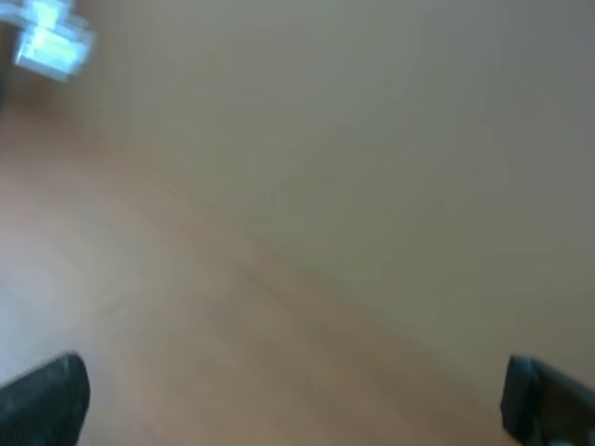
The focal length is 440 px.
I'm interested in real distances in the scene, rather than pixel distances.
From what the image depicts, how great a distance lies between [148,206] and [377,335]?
0.458 m

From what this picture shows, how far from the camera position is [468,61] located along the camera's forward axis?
0.589 m

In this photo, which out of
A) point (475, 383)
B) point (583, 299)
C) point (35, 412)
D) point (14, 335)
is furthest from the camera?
point (475, 383)

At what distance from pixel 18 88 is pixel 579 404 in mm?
1159

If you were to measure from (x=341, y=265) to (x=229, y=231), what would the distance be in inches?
8.82

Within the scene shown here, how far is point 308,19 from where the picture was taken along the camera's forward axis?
2.241ft

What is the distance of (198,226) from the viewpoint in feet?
2.605

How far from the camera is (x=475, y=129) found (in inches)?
23.78

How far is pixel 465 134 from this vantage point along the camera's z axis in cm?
61.1

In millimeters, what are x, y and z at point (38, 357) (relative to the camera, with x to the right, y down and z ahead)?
(-262, 136, 445)

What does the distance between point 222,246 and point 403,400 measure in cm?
38.1

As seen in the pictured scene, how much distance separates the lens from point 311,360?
0.611 meters

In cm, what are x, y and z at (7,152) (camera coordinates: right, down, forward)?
(-49.5, -12.2, 74.7)

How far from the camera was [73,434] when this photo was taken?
9.0 cm

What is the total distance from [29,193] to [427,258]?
62.0 cm

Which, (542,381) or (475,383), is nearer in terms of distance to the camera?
(542,381)

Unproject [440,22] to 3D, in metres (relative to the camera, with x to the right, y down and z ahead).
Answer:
(0.196, -0.277, 0.594)

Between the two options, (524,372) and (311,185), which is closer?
(524,372)

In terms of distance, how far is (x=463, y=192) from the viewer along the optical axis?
0.630m

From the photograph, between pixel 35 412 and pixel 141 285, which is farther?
pixel 141 285

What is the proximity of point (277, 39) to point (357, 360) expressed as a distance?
52.4cm

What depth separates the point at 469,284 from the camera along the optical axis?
652 mm

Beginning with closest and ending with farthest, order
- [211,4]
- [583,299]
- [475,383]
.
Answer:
[583,299] → [475,383] → [211,4]
